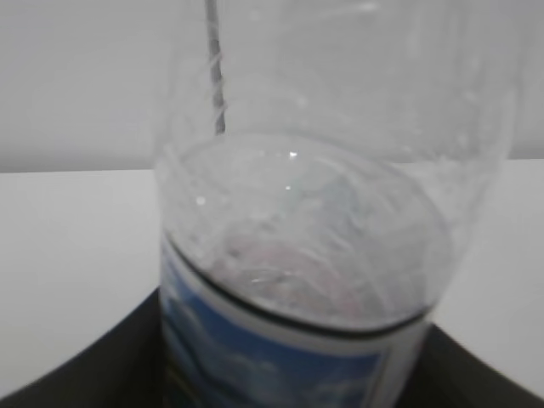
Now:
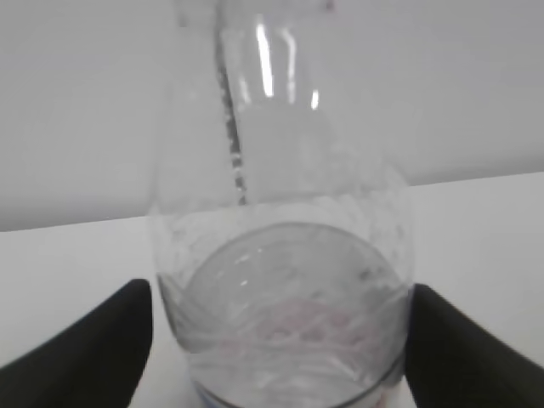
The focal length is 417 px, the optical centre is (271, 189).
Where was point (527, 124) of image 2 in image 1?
[535, 104]
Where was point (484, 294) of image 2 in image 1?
[478, 275]
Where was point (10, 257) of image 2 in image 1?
out of view
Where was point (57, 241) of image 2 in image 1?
[9, 187]
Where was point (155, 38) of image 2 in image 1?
out of view
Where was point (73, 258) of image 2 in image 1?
[24, 206]
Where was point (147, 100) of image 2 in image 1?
[121, 35]
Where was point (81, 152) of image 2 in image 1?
[43, 90]
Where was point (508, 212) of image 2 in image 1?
[508, 194]
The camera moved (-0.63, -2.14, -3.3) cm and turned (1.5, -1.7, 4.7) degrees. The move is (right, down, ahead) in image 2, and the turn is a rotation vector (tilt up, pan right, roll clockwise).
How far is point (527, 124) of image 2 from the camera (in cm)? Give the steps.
Same point in image 1: (535, 104)
Lens distortion: small
With the camera's turn undone = (535, 104) rotated by (-1.5, 1.7, -4.7) degrees = (543, 92)
Disparity in y = 92 − 124 = -32 px
Pixels from centre = 92 − 189 = -97 px
Depth = (focal length × move down − pixels from centre × move ahead) / disparity = (417 × (-2.14) − (-97) × (-3.3)) / (-32) = (-892.38 − 320.1) / (-32) = -1212.48 / (-32) = 37.9 cm
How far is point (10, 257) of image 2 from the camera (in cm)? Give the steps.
Same point in image 1: out of view, so can't triangulate
Estimated depth ≈ 34.7 cm
